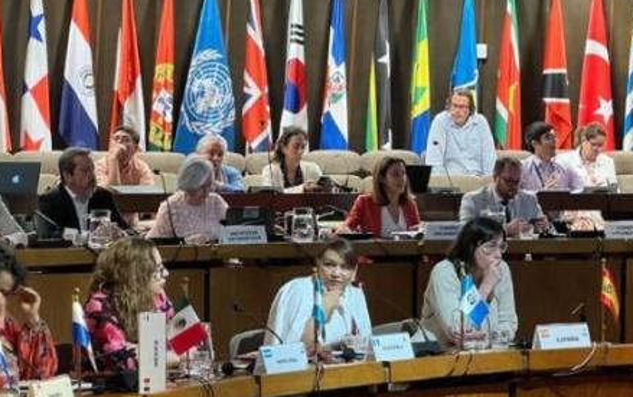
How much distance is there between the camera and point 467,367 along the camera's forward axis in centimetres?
608

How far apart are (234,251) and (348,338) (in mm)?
2181

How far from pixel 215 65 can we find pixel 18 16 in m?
1.59

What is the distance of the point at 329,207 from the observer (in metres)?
9.65

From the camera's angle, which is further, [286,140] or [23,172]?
[286,140]

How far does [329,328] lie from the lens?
6.47m

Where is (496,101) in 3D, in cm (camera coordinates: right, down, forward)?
(152, -81, 1450)

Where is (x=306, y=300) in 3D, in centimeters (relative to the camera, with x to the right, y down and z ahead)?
(-4, 38, 648)

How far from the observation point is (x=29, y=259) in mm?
7643

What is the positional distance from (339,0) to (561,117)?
2.09 metres

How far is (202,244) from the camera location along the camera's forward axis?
8.23 metres

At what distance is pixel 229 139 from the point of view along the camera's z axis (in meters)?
14.0

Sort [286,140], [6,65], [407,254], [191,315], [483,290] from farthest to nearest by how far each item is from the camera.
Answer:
[6,65] > [286,140] > [407,254] > [483,290] > [191,315]

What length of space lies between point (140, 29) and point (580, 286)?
6321 millimetres

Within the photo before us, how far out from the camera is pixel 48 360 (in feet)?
17.4

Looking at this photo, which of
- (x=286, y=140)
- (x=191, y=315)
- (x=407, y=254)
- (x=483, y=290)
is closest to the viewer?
(x=191, y=315)

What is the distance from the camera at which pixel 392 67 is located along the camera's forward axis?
48.2 feet

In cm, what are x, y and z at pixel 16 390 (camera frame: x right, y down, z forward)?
(-78, 50, 451)

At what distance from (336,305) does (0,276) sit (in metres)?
1.58

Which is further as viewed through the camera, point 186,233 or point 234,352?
point 186,233

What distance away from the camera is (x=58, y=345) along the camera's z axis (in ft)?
18.9

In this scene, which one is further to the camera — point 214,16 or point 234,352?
point 214,16

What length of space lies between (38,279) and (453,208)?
9.38 feet
